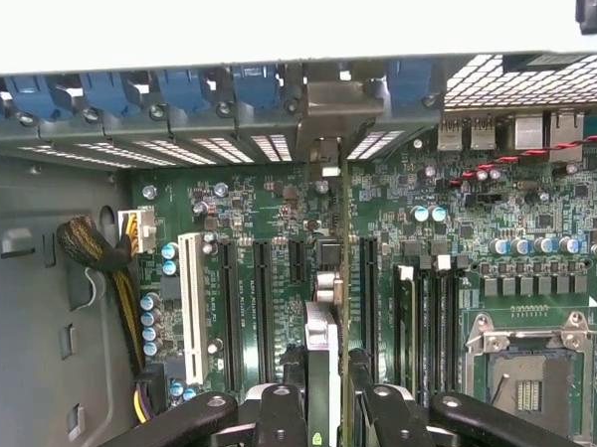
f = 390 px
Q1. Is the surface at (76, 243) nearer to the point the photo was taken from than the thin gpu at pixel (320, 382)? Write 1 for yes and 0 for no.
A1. 0

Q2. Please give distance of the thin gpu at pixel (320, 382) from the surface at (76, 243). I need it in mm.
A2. 113 millimeters.

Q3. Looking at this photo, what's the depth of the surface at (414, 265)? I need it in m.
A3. 0.217 meters.

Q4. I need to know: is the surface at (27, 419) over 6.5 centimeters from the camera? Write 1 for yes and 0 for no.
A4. 1

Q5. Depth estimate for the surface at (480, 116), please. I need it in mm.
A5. 202 millimeters.

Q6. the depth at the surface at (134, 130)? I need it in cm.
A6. 12.0 centimeters.

